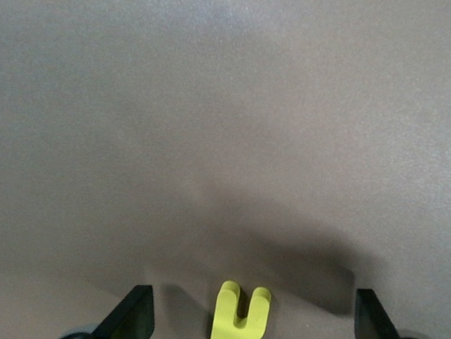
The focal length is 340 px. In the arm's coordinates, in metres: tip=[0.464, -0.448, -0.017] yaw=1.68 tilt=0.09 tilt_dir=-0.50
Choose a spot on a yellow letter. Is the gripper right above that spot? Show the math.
Yellow letter: at (237, 330)
Spot straight below the gripper: (255, 305)
Error right in the image ~ -0.005 m
Error up in the image ~ 0.000 m
Image right, in the arm's axes = (cos(yaw), sin(yaw)) = (cos(1.68), sin(1.68)) = (-0.109, 0.994)
Image up, in the arm's axes = (-sin(yaw), cos(yaw)) = (-0.994, -0.109)
Move = error right * image right + error up * image up = -0.005 * (-0.109, 0.994) + 0.000 * (-0.994, -0.109) = (0.001, -0.005) m
Goal = tip + move = (0.464, -0.448) + (0.001, -0.005) = (0.465, -0.453) m
Distance to move = sqrt(0.001**2 + (-0.005)**2) = 0.005 m
Lined up (within 0.02 m)? 0.005 < 0.02, so yes
